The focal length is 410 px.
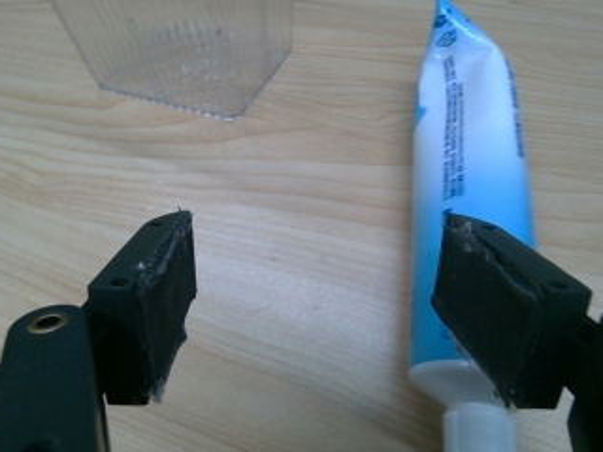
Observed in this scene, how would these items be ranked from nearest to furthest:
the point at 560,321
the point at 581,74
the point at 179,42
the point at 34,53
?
the point at 560,321 → the point at 179,42 → the point at 581,74 → the point at 34,53

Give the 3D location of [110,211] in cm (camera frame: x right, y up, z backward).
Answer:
(-9.0, 0.7, -18.7)

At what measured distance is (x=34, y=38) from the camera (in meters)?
0.28

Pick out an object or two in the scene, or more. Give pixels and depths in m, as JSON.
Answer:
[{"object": "blue-white tube", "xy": [472, 177], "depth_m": 0.143}]

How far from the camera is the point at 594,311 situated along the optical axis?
0.15m

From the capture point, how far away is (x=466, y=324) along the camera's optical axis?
0.286ft

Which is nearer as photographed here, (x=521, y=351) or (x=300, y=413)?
(x=521, y=351)

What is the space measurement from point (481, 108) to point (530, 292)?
0.11 m

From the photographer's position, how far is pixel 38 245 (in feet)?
0.58

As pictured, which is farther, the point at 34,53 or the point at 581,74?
the point at 34,53

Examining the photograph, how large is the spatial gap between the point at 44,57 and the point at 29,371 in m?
0.29

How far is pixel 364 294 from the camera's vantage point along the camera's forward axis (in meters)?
0.16

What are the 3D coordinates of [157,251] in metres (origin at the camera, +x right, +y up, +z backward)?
(-0.028, -0.005, -0.079)

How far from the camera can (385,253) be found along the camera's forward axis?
0.17 m

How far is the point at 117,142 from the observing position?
0.704ft

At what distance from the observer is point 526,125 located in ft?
0.69

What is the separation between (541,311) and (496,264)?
12 millimetres

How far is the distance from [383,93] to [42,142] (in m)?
0.19
